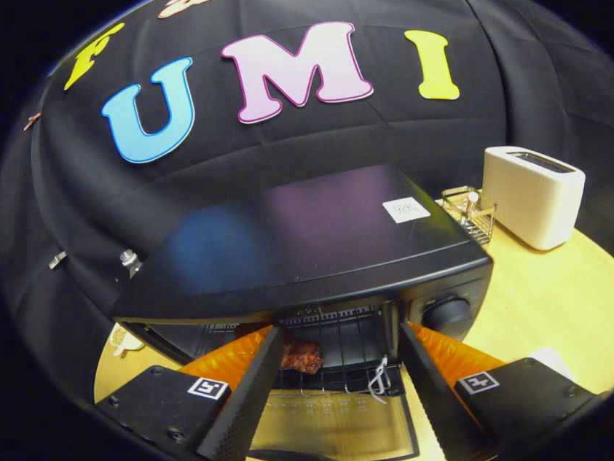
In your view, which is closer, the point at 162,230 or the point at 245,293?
the point at 245,293

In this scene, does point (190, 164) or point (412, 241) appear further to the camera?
point (190, 164)

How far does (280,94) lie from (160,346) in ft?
2.04

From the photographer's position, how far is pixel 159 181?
590mm

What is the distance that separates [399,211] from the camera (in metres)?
0.18

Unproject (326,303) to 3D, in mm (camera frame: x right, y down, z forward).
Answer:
(10, 44, 122)

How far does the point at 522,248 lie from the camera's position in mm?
286

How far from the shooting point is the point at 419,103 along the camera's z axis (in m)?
0.53

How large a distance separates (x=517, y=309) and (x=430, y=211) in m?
0.23

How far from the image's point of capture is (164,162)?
1.852ft

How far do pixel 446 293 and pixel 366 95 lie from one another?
1.970ft

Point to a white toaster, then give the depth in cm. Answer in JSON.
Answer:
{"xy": [534, 194], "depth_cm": 24.7}

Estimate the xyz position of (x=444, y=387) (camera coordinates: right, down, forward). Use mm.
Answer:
(50, 70, 60)

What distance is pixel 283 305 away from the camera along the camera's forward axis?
0.13 meters

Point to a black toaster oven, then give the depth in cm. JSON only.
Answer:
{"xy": [315, 245], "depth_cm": 16.8}

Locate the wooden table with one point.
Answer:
(556, 303)

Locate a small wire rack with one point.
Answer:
(472, 213)

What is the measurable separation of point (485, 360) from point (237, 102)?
2.210ft

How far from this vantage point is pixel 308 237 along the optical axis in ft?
0.59

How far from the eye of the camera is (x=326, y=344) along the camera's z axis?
0.26 meters

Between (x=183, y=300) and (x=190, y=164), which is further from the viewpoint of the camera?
(x=190, y=164)
